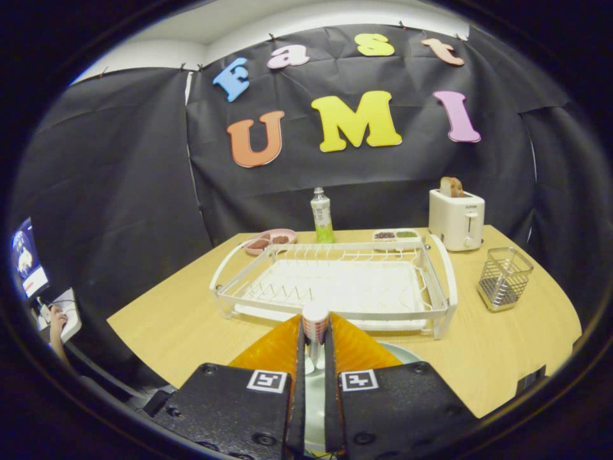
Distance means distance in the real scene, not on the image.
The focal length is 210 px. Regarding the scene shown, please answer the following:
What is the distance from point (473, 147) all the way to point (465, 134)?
0.072m

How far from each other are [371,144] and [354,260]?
22.00 inches

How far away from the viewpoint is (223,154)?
935 mm

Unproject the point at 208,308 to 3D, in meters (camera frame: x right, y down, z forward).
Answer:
(-0.234, 0.208, 0.412)

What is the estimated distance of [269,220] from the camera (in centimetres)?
98.2

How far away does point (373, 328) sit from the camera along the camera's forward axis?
0.879 ft

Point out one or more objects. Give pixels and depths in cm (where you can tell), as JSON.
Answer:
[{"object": "plate", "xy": [406, 354], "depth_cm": 19.2}, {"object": "wire basket", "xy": [504, 279]}, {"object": "dish rack", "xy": [336, 281], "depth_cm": 45.4}, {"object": "desk", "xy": [190, 319], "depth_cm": 36.6}, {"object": "spoon", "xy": [315, 325]}]

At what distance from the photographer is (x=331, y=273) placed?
0.488 meters

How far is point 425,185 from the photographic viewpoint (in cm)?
72.8

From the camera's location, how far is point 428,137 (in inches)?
25.86

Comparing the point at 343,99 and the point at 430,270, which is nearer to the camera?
the point at 430,270

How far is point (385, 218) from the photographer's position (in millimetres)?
826

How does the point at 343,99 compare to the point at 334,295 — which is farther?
the point at 343,99

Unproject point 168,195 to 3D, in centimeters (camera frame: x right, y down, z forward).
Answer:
(-68.6, -19.8, 83.6)

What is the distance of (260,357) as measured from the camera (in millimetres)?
83

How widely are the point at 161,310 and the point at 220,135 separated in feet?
3.148

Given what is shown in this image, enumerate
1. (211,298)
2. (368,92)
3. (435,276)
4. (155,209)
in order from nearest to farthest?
(435,276) → (211,298) → (368,92) → (155,209)

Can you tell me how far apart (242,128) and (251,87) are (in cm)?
28.0
